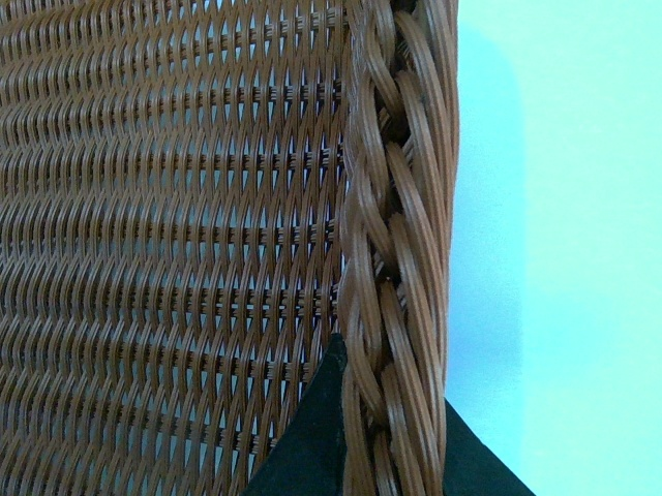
**Question:** The spot at pixel (594,293) is how far from the camera?
**Answer:** 5.6 in

**Question:** the depth at the spot at pixel (185,466)?
**Answer:** 5.5 in

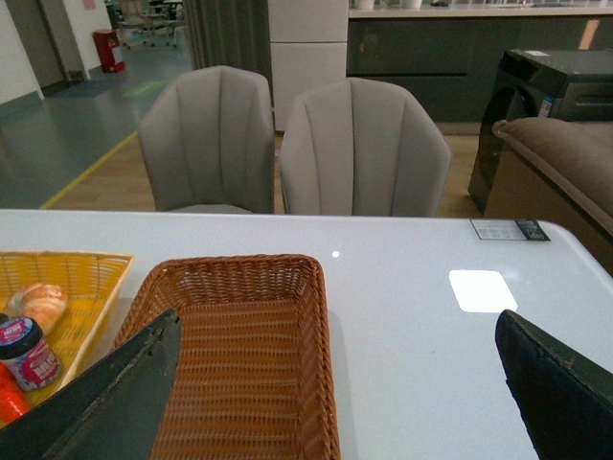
**Question:** The spot at pixel (378,441) is how far from the camera?
**Answer:** 15.9 in

**Question:** the depth at the spot at pixel (360,114)?
**Answer:** 40.6 in

